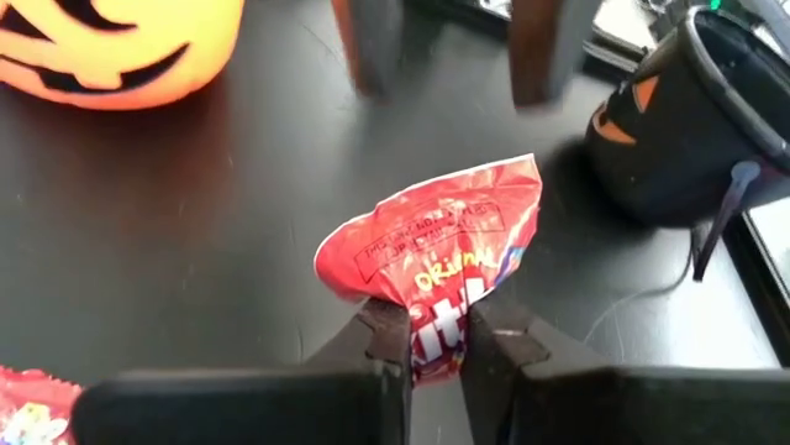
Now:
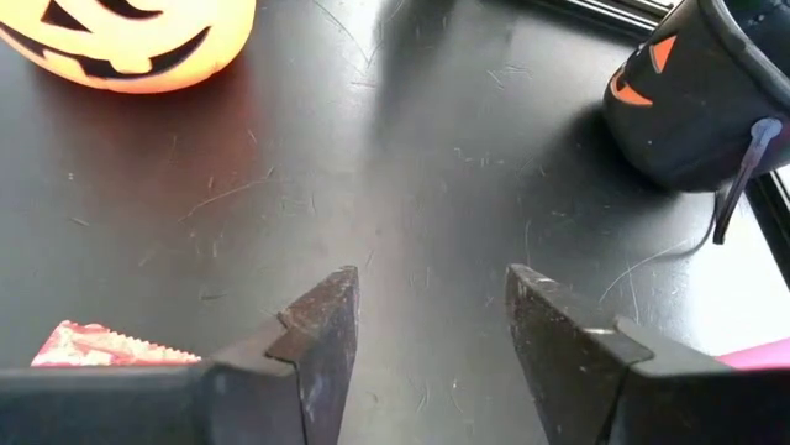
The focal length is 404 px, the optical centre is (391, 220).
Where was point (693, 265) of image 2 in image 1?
[673, 302]
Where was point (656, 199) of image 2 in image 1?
[635, 234]
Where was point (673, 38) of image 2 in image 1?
[655, 79]
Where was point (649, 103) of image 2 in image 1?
[633, 141]
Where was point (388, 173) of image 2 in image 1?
[371, 202]
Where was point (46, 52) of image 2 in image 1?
[2, 61]
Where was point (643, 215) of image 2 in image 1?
[625, 250]
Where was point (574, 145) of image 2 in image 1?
[556, 177]
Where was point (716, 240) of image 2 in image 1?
[696, 277]
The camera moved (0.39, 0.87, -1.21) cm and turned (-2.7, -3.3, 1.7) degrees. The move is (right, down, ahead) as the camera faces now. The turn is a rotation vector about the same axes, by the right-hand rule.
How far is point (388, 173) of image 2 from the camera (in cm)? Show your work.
In image 1: (371, 202)
Lens distortion: small
Corrected for the turn = (371, 202) rotated by (2.7, 3.3, -1.7) degrees = (393, 183)
Shift in y = 183 - 173 = 10 px
Pixels from centre = 183 - 220 = -37 px
Depth = (focal length * move down - pixels from centre * move ahead) / shift = (404 * 0.87 - (-37) * (-1.21)) / 10 = (351.48 - 44.77) / 10 = 306.71 / 10 = 30.7 cm
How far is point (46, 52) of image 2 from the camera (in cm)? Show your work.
In image 1: (2, 61)
Lens distortion: small
Corrected for the turn = (2, 61) rotated by (2.7, 3.3, -1.7) degrees = (33, 59)
Shift in x = 33 - 46 = -13 px
Pixels from centre = 33 - 391 = -358 px
Depth = (focal length * move right - pixels from centre * move ahead) / shift = (404 * 0.39 - (-358) * (-1.21)) / (-13) = (157.56 - 433.18) / (-13) = -275.62 / (-13) = 21.2 cm
